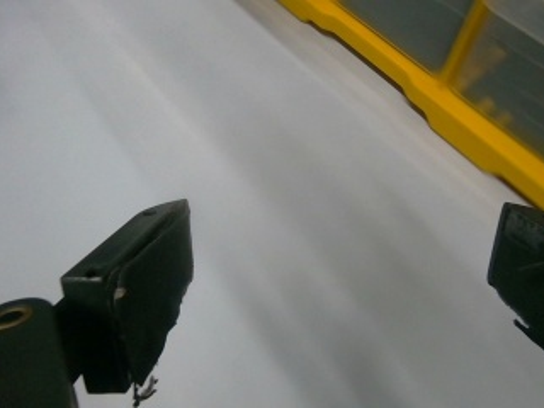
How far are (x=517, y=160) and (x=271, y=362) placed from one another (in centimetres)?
18.6

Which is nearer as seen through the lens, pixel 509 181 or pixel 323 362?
pixel 323 362

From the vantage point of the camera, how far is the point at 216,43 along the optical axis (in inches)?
11.92

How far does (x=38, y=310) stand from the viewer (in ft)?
0.21

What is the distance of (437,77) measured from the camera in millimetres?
238

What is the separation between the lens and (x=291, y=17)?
314 mm

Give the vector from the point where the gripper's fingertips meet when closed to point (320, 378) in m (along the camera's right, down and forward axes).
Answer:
(0.006, 0.083, 0.076)

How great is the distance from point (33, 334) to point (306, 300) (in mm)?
160

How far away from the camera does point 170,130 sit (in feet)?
0.87

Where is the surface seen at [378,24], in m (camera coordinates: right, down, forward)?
(0.077, -0.129, 0.259)

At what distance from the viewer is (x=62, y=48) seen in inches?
12.07

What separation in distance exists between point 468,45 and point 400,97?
0.217ft

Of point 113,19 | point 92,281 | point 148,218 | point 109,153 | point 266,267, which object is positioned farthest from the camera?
point 113,19

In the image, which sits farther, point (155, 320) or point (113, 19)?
point (113, 19)

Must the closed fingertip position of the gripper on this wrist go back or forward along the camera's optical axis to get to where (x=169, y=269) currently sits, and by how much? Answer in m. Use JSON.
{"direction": "back", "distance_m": 0.028}

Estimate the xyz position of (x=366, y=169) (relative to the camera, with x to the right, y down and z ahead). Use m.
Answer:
(0.063, -0.023, 0.242)

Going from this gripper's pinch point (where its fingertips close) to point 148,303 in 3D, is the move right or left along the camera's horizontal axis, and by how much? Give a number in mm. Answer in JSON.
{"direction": "left", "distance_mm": 43}

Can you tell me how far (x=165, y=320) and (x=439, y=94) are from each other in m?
0.23

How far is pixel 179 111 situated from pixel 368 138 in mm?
136

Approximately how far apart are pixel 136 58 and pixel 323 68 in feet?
0.48

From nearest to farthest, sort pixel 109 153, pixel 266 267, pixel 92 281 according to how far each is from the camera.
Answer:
pixel 92 281
pixel 266 267
pixel 109 153

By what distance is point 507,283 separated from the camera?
0.268 feet

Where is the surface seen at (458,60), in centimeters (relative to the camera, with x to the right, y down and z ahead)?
(11.4, -8.9, 21.7)

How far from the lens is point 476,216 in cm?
22.2

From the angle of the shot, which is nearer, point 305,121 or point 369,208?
point 369,208

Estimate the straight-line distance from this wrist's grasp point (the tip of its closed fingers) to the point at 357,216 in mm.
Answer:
121

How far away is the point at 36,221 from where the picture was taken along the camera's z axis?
23.7 centimetres
